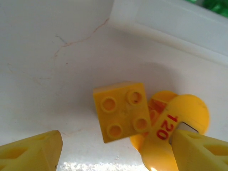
Query: Fingertips: closer than 2 in to the square four-stud brick seen at (121,110)? (yes/no)
Result: Yes
